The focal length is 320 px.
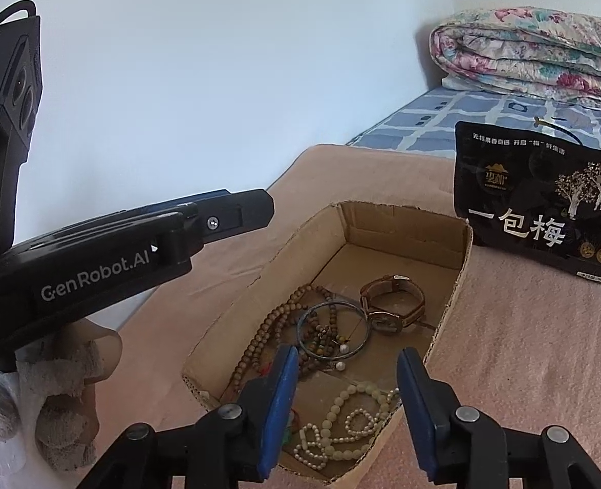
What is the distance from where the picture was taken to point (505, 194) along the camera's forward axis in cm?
27.0

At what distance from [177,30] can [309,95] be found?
321mm

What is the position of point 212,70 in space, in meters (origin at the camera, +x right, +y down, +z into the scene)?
(-0.155, -0.291, 0.459)

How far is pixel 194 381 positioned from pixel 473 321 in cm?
25.7

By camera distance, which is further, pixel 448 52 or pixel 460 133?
pixel 448 52

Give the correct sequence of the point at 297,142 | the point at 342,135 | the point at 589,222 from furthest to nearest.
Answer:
the point at 342,135
the point at 297,142
the point at 589,222

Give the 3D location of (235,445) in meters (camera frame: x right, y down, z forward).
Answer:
(-0.019, 0.051, 0.069)

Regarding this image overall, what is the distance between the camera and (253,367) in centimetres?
28.4

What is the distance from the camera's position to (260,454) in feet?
0.215

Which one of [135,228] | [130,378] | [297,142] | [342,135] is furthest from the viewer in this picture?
[342,135]

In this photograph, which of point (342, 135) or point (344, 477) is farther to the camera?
point (342, 135)

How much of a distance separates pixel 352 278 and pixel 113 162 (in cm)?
37.1

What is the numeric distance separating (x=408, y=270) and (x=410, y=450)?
0.190 metres

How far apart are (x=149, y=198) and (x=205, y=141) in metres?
0.131

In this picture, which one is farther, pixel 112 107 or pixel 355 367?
pixel 112 107

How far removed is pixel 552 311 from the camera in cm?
22.3

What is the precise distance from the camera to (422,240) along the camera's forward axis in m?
0.317

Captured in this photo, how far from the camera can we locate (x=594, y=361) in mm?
168

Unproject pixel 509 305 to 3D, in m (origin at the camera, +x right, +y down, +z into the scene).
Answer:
(0.198, 0.056, 0.249)

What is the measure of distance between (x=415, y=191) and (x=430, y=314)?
0.235 m

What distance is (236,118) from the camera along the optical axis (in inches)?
20.53

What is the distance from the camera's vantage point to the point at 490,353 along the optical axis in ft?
0.726

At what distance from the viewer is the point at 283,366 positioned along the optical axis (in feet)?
0.340
